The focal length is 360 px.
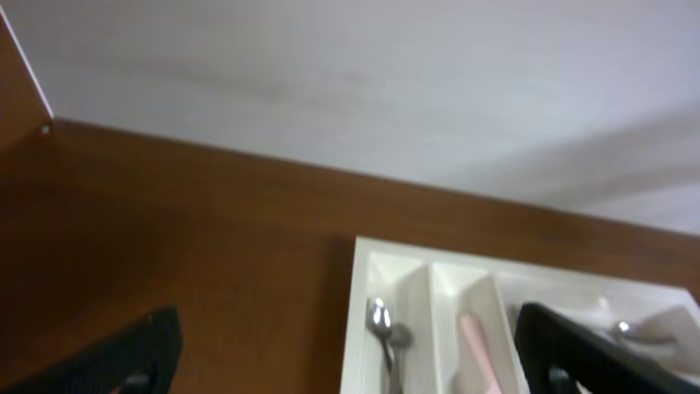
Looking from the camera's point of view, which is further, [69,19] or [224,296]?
[69,19]

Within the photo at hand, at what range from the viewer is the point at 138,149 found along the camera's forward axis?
1.978 feet

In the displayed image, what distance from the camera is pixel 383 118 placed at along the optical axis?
55.3 centimetres

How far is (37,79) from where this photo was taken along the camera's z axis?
0.590 m

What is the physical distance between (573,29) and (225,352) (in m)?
0.560

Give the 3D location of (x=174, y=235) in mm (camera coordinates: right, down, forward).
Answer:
(-242, 52, 485)

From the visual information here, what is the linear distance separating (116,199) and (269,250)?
9.65 inches

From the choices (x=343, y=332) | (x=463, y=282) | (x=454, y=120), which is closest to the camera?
(x=343, y=332)

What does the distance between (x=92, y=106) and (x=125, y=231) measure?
0.927ft

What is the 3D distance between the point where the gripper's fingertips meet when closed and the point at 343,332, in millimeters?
344

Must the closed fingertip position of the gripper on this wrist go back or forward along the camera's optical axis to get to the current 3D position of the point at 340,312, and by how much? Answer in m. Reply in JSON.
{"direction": "forward", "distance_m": 0.339}

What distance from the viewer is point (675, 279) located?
534mm

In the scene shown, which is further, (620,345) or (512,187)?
(512,187)

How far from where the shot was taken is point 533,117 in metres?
0.517

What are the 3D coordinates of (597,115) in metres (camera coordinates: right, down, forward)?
(0.351, -0.117, 0.501)

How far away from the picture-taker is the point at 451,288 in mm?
458

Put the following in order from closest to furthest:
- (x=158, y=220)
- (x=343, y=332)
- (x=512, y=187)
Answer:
(x=343, y=332) < (x=158, y=220) < (x=512, y=187)

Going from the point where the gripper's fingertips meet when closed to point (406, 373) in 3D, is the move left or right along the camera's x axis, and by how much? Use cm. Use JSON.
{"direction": "right", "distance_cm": 6.1}

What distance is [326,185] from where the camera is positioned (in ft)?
1.952

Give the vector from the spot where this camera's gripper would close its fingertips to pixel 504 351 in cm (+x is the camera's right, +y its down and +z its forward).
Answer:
(16.6, 13.2, 28.4)

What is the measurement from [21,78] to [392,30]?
604 mm

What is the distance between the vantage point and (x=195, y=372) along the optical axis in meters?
0.365

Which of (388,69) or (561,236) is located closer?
(388,69)

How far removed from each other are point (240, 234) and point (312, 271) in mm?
118

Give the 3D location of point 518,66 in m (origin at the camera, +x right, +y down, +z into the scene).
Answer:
(0.225, -0.176, 0.473)

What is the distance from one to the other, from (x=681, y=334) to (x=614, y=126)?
0.927 ft

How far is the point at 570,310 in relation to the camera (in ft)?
1.528
